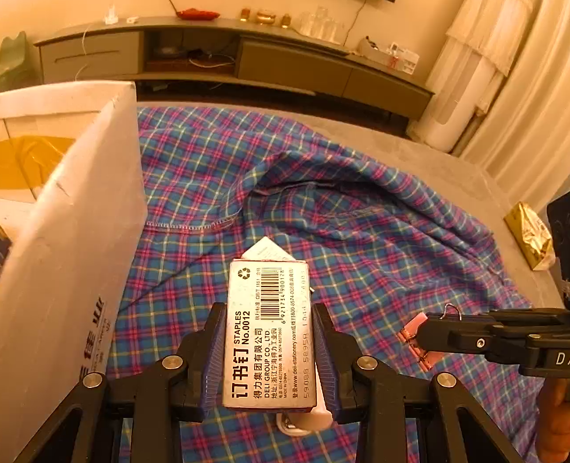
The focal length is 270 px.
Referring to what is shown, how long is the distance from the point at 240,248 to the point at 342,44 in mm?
1641

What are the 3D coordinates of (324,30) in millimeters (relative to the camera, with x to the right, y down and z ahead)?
(232, -1092, 1176)

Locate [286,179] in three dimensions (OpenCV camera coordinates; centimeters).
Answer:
(0.2, -4.6, 23.5)

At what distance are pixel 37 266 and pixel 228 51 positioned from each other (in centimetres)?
158.4

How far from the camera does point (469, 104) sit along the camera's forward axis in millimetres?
1297

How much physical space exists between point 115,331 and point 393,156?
1.450 feet

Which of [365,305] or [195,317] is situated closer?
[195,317]

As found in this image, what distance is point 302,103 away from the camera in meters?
1.438

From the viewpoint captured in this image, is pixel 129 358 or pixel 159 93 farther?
pixel 159 93

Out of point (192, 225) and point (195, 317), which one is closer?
point (195, 317)

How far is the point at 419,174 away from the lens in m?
0.409

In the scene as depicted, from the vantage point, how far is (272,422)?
141 mm

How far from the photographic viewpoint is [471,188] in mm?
453

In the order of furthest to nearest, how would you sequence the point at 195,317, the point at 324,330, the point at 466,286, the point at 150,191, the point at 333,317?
1. the point at 466,286
2. the point at 150,191
3. the point at 333,317
4. the point at 195,317
5. the point at 324,330

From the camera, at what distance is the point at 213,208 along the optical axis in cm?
23.4

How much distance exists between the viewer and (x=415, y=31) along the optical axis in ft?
4.224

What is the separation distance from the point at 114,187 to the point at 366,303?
20.1 cm

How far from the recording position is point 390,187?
250 millimetres

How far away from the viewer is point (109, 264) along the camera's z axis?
13.1 centimetres

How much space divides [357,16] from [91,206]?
5.872 feet

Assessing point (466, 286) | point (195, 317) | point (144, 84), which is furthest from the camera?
point (144, 84)

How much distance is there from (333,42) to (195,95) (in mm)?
825

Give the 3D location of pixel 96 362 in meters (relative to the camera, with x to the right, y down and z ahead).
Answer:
(-0.104, 0.073, 0.112)
